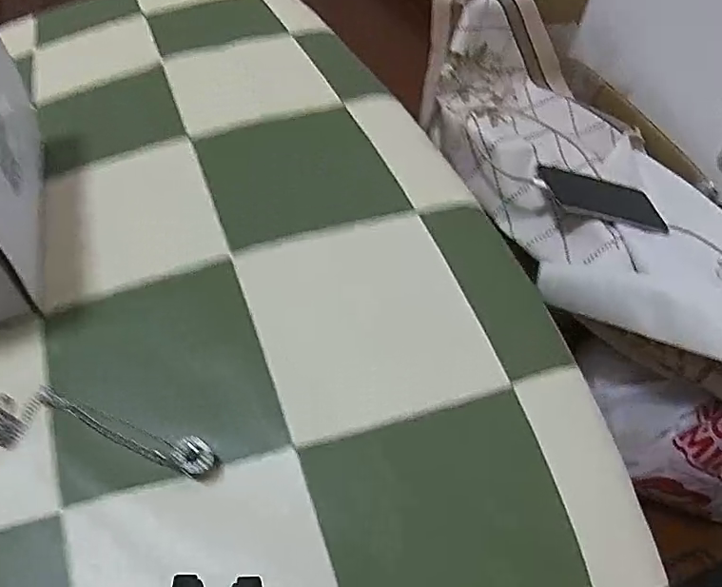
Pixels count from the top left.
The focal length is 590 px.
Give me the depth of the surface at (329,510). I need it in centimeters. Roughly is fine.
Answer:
About 16 centimeters.
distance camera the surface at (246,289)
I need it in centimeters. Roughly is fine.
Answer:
About 21 centimeters.
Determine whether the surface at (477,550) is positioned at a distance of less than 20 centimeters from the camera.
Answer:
Yep.
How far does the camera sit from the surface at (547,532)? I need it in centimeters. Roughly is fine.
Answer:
About 16 centimeters.
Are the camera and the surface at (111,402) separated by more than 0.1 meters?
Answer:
Yep.
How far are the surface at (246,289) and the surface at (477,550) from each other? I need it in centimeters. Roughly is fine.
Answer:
About 12 centimeters.
